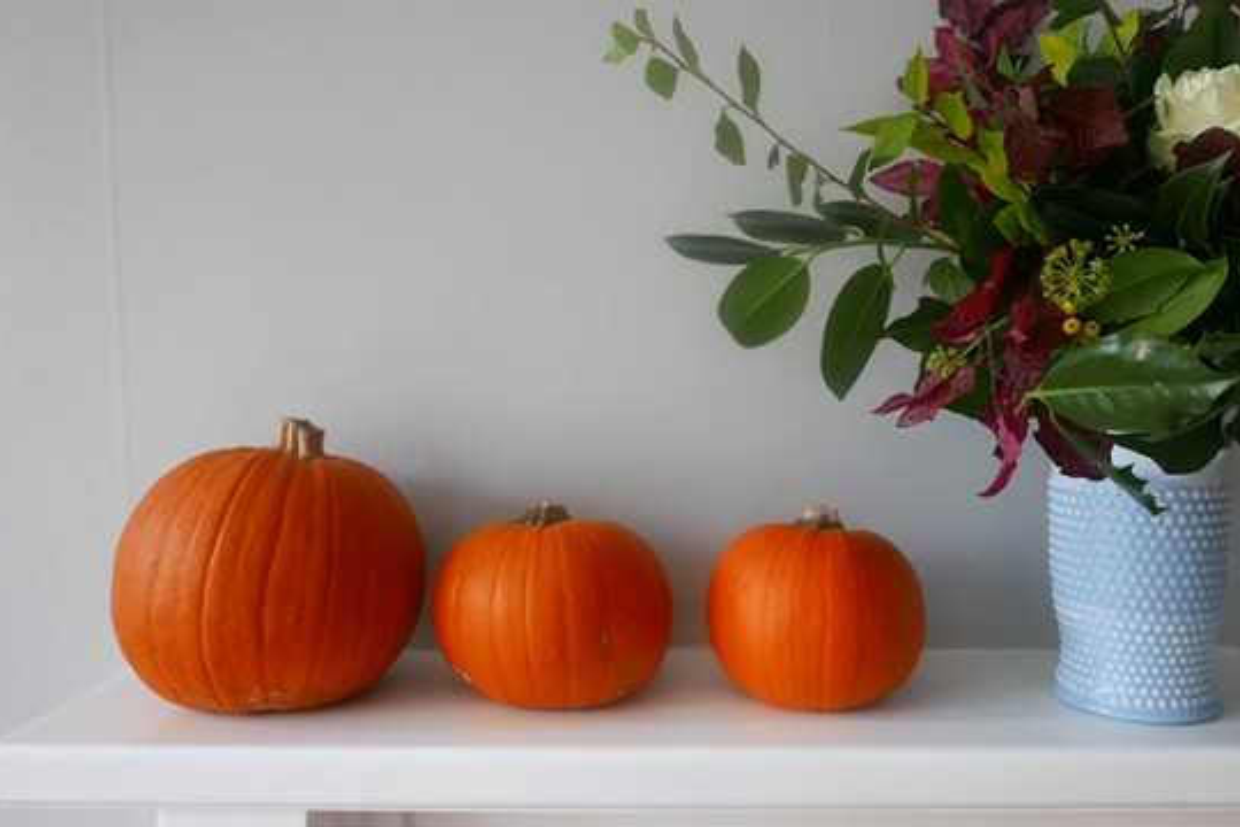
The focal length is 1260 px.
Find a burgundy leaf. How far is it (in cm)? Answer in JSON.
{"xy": [1016, 389], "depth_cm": 63.3}
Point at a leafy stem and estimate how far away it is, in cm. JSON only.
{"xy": [777, 136], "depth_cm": 75.4}
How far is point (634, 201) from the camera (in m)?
0.852
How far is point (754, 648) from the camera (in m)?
0.727
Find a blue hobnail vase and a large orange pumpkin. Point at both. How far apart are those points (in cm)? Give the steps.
Blue hobnail vase: pixel (1140, 593), depth ~ 69.4 cm
Large orange pumpkin: pixel (267, 577), depth ~ 70.5 cm
Offset in the image plane ~ 48.4 cm
Depth offset = 70.5 - 69.4 = 1.1 cm
Straight-line distance = sqrt(offset in the image plane**2 + depth offset**2) = sqrt(48.4**2 + 1.1**2) = 48.4 cm
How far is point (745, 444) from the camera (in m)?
0.857
